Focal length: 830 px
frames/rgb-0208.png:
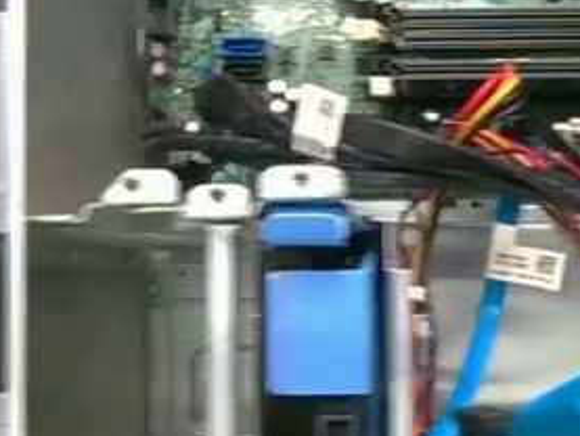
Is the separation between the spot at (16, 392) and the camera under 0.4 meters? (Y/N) Y
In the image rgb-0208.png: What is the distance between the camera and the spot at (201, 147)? About 0.276 meters from the camera.
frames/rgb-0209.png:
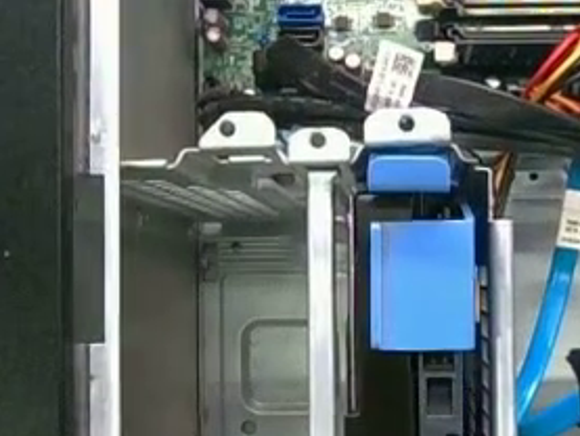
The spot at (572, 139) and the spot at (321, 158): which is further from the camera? The spot at (572, 139), it's more distant.
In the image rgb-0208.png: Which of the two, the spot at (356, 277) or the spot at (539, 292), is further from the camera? I think the spot at (539, 292).
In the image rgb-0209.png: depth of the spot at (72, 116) Close to 0.163 meters.
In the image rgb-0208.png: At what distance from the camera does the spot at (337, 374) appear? The camera is 0.174 meters from the spot at (337, 374).
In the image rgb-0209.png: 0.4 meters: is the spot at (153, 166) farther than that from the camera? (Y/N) N
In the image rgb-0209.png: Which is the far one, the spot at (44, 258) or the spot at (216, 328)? The spot at (216, 328) is farther.
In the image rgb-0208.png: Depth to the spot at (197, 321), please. About 0.336 meters.
